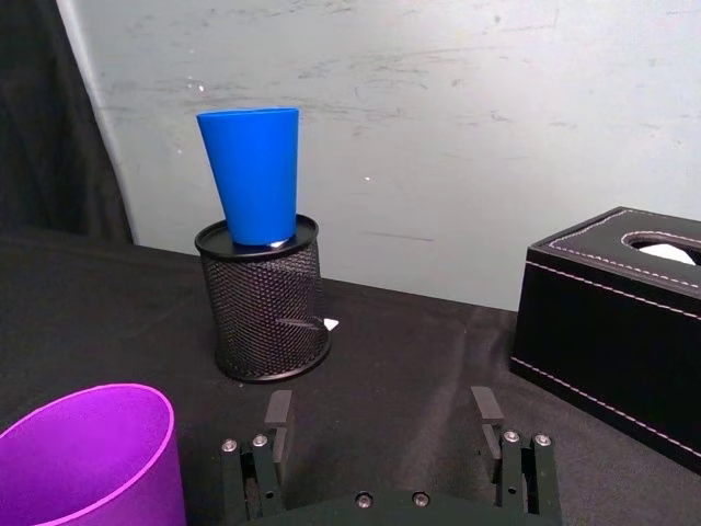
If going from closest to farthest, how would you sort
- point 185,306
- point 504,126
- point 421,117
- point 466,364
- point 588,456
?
point 588,456 → point 466,364 → point 185,306 → point 504,126 → point 421,117

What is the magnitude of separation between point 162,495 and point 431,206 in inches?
22.52

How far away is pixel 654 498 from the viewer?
0.210 meters

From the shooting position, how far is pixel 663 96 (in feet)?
1.575

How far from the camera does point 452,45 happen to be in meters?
0.556

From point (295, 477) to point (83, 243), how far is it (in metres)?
0.500

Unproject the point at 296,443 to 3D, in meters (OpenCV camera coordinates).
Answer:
(-0.031, 0.104, 0.250)

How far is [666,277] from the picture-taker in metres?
0.217

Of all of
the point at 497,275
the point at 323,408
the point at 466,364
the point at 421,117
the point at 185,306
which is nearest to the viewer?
the point at 323,408

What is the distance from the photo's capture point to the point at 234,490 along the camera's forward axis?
12.8cm

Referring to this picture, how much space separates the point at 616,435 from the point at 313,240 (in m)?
0.214

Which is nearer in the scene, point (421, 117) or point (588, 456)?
point (588, 456)

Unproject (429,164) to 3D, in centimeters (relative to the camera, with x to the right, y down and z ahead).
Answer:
(11.7, -14.5, 63.3)

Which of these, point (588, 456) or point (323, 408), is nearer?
point (588, 456)

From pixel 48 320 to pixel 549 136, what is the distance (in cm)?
59.4

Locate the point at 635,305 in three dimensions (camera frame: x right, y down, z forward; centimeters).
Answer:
(14.7, 2.1, 22.0)

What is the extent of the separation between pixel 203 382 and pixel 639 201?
54.0 cm

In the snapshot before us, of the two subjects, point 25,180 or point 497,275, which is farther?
point 25,180

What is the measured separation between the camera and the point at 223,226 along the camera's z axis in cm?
31.6

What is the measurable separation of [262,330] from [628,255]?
226 millimetres

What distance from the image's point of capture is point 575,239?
0.889ft

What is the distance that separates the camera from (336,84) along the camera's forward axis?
65.0cm

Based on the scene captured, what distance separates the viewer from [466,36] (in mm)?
545
